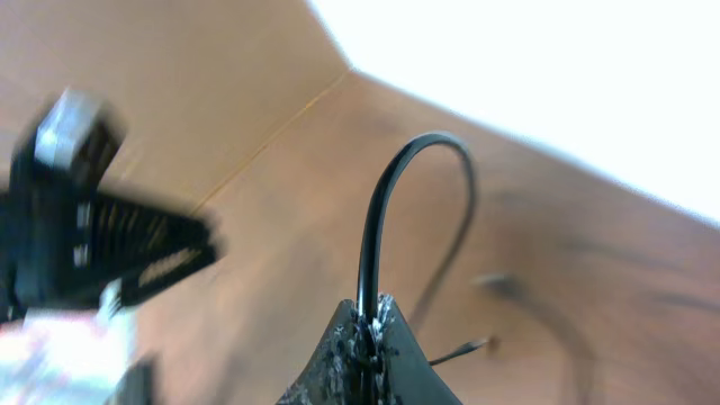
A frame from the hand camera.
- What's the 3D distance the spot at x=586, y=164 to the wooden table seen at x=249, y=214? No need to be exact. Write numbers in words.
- Six hundred sixty-one millimetres.
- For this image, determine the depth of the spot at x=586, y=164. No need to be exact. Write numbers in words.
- Four hundred forty-seven millimetres.
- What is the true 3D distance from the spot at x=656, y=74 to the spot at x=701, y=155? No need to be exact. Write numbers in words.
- Eighty-four millimetres.
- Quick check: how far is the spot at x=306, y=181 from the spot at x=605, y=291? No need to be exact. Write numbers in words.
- Five hundred seventy millimetres.
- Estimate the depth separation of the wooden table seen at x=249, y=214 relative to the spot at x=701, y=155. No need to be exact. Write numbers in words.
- Five hundred thirty-four millimetres.
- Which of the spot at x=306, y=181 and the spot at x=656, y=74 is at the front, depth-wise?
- The spot at x=656, y=74.
